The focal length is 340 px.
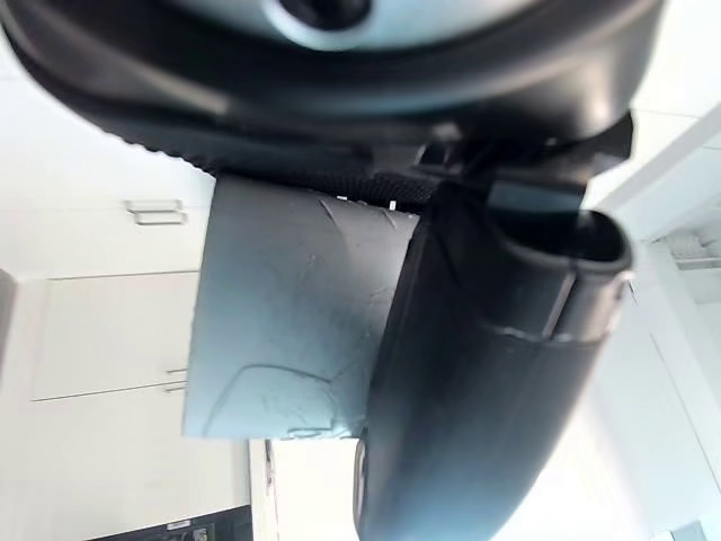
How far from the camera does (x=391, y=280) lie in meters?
0.080

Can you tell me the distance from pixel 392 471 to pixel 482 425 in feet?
0.075

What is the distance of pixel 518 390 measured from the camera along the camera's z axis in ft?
0.171

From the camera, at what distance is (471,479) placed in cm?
6.1

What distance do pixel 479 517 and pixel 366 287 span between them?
0.168ft

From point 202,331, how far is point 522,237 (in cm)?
6.5

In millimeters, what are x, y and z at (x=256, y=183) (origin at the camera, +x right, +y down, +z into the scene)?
(-25, -22, 73)

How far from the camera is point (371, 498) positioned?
7.3 cm

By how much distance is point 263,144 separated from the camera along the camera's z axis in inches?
2.08

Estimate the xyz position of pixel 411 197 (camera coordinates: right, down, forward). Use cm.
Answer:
(0.8, -2.0, 7.8)

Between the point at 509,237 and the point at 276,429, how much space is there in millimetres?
64

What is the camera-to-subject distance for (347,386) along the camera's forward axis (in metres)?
0.078

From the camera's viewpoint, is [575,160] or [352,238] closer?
[575,160]

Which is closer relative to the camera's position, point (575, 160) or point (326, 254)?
point (575, 160)

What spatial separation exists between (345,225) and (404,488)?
0.183 ft

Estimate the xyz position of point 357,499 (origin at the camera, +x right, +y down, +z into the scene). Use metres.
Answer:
(-0.004, 0.051, 0.081)

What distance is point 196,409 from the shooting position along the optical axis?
0.244 feet

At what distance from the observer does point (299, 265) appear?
7.6 cm

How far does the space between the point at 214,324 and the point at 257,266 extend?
0.015m

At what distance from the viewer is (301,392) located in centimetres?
7.7

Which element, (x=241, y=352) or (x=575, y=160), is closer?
(x=575, y=160)
